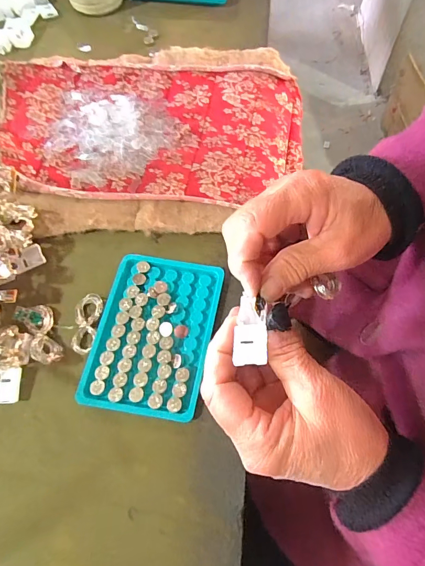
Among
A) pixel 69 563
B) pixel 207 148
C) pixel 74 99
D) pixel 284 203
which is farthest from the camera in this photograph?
pixel 74 99

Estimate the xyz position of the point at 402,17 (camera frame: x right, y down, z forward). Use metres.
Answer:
(0.557, -0.776, 0.940)

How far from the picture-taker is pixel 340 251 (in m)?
0.22

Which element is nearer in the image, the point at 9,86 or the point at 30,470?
the point at 30,470

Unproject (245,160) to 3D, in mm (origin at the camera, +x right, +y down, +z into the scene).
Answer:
(38, -128, 367)

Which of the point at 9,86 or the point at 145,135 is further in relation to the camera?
the point at 9,86

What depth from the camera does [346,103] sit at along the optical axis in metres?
1.23

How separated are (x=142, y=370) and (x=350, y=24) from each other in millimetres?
1648

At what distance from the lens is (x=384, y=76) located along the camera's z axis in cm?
114.8

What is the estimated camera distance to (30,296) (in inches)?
13.87

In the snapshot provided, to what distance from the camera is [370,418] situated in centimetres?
19.9

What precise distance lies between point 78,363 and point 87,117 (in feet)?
0.84

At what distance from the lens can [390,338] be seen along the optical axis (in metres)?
0.29

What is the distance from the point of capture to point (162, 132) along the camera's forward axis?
1.274ft

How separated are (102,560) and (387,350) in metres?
0.26

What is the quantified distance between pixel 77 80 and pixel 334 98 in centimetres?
110.7

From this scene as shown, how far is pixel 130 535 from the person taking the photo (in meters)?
0.28

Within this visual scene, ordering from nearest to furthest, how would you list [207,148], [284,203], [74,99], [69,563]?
[284,203]
[69,563]
[207,148]
[74,99]

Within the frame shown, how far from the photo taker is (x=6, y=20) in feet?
1.56

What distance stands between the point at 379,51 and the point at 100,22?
1091 millimetres

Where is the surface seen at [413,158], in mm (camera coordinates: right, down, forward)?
(149, -92, 241)

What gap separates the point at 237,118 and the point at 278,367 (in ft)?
0.93

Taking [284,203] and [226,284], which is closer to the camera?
[284,203]
